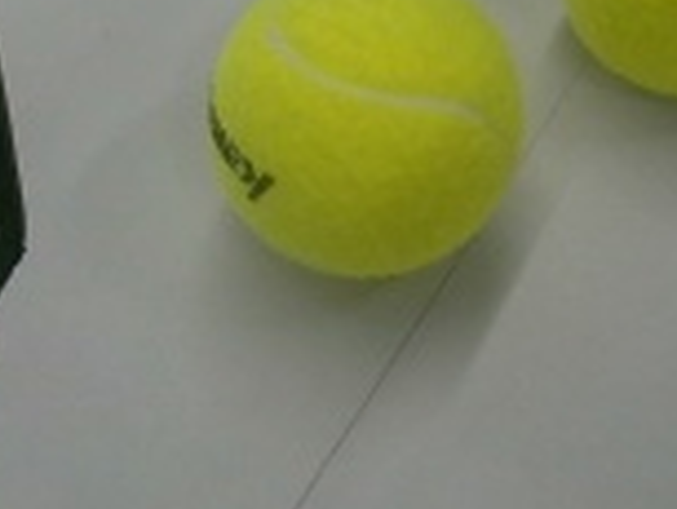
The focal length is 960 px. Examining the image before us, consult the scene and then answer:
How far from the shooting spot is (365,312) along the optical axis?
0.717ft

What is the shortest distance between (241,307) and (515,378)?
6.3 cm

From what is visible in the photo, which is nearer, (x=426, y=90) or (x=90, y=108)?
(x=426, y=90)

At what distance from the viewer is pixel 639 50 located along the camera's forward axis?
219mm

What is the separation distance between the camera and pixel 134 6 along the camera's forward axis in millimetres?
259

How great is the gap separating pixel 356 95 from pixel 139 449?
86 mm

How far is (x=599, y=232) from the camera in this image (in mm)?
230

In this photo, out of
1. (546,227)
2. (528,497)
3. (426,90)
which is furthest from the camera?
(546,227)

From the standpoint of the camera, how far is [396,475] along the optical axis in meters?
0.202

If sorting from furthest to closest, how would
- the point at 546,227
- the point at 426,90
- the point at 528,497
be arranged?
the point at 546,227 → the point at 528,497 → the point at 426,90

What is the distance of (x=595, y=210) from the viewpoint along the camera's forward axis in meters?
0.234

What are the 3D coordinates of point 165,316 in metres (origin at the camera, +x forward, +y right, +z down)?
(0.216, -0.038, 0.013)

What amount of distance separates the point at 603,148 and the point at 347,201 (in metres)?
0.094

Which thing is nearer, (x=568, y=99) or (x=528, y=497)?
(x=528, y=497)

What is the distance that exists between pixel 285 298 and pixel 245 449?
0.114ft

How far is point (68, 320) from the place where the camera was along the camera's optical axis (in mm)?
215

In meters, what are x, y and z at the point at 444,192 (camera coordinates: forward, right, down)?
(0.180, 0.020, -0.012)

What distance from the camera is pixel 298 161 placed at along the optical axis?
176 mm

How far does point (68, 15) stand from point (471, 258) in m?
0.126

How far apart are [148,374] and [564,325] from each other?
9.2cm

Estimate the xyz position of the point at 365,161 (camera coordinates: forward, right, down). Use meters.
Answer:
(0.174, 0.005, -0.017)

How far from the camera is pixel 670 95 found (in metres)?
0.233
